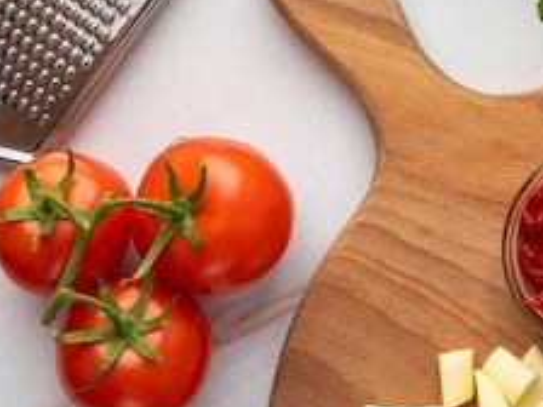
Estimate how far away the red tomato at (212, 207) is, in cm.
80.4
